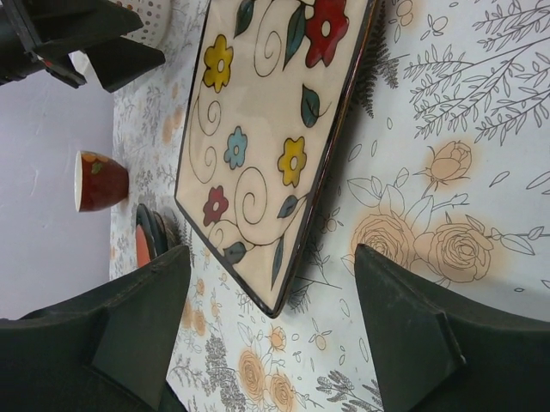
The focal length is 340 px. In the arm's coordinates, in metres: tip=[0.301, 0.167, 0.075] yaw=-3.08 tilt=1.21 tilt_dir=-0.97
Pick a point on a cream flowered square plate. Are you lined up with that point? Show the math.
Cream flowered square plate: at (276, 68)
Where the gripper would land if it went straight down: (366, 248)
Gap right in the picture ≈ -0.064 m
Gap up in the picture ≈ 0.124 m
Picture right, in the arm's axes = (cos(yaw), sin(yaw)) = (cos(-3.08), sin(-3.08)) = (-0.998, -0.062)
Picture up, in the arm's axes = (-sin(yaw), cos(yaw)) = (0.062, -0.998)
Move = gap right × picture right + gap up × picture up = -0.064 × (-0.998, -0.062) + 0.124 × (0.062, -0.998) = (0.072, -0.120) m
Target = tip + move = (0.301, 0.167) + (0.072, -0.120) = (0.373, 0.047) m
Length of the move = √(0.072² + (-0.120)²) = 0.140 m
Lined up (within 0.02 m)? 0.140 ≥ 0.02, so no
